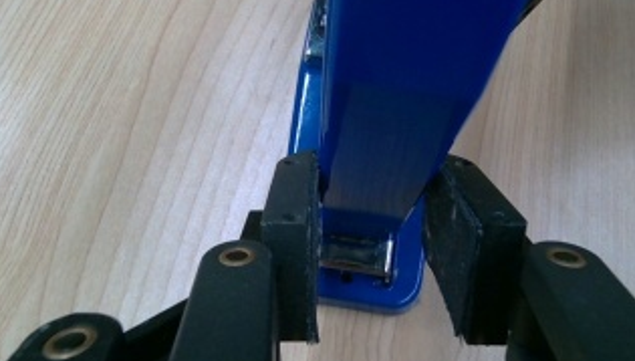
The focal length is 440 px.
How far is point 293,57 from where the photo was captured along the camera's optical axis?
18.2 centimetres

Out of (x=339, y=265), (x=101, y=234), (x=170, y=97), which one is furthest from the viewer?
(x=170, y=97)

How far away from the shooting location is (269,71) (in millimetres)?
179

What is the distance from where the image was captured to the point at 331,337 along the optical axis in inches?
5.54

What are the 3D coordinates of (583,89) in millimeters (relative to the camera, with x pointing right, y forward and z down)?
(110, 177, -38)

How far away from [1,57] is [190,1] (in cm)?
8.0

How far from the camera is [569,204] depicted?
0.158 meters

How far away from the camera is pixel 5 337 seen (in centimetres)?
14.0

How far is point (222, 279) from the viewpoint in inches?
2.65

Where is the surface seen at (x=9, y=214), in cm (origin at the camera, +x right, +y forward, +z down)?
(-10.8, 15.6, 1.2)

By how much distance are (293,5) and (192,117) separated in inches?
2.69

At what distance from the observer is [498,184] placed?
0.161 meters

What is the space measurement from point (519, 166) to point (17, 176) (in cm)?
18.6

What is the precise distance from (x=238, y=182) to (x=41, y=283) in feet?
0.239

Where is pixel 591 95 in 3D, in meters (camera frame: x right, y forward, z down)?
(0.113, 0.176, -0.035)

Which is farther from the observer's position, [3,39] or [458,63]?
[3,39]

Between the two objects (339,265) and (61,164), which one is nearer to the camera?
(339,265)

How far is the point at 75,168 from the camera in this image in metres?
0.162

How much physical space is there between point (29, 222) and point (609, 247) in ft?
0.674

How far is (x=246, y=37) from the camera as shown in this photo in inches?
7.31

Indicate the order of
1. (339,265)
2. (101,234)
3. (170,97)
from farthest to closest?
(170,97) → (101,234) → (339,265)

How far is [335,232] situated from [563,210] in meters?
0.092
